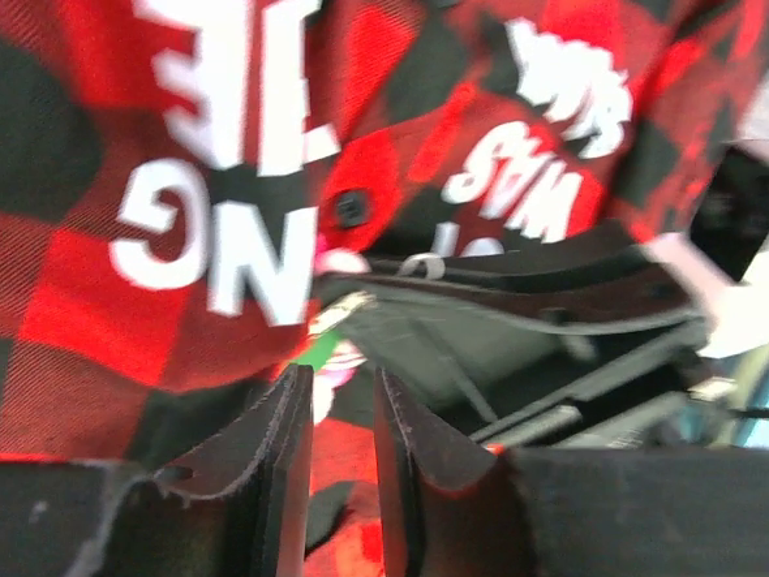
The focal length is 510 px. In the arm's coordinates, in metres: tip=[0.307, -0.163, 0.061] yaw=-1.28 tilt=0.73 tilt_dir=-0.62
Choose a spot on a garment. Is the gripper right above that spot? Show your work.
Garment: at (147, 159)
Where the gripper would land: (297, 343)
Gap right in the picture ~ -0.033 m
Gap up in the picture ~ 0.059 m
Picture right, in the arm's axes = (cos(yaw), sin(yaw)) = (cos(-1.28), sin(-1.28)) = (0.287, -0.958)
Picture up, in the arm's axes = (-sin(yaw), cos(yaw)) = (0.958, 0.287)
Move = gap right * picture right + gap up * picture up = -0.033 * (0.287, -0.958) + 0.059 * (0.958, 0.287) = (0.047, 0.049) m
New position = tip + move = (0.307, -0.163) + (0.047, 0.049) = (0.354, -0.114) m
Distance to move = sqrt(0.047**2 + 0.049**2) = 0.068 m
Lined up (within 0.02 m)? 0.068 >= 0.02, so no
